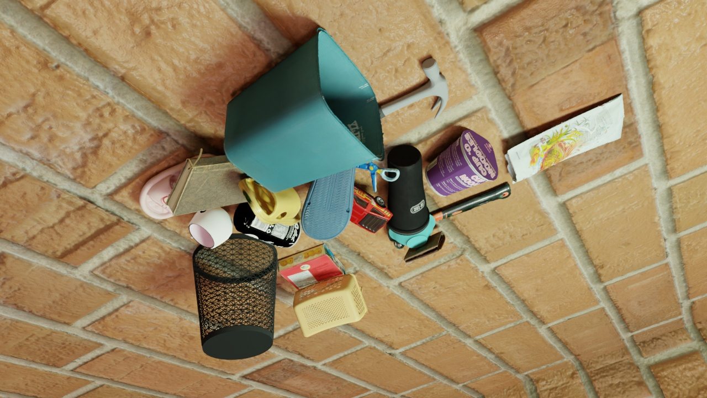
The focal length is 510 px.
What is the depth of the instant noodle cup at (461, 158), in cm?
111.5
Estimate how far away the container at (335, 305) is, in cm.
140.6
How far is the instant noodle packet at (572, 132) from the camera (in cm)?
114.7
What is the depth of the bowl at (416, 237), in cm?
128.0
